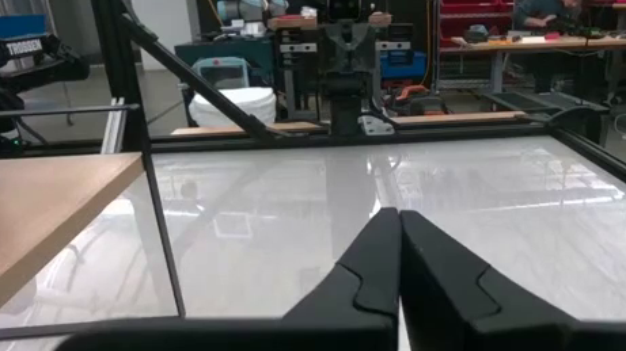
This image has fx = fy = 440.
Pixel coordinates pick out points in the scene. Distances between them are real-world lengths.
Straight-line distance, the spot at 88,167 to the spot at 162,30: 5487 millimetres.
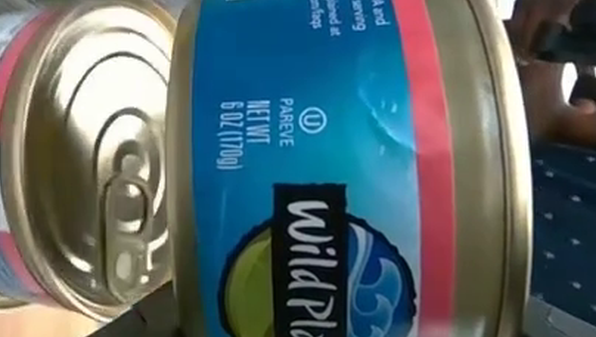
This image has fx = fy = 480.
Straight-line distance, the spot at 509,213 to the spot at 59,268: 89 millimetres.
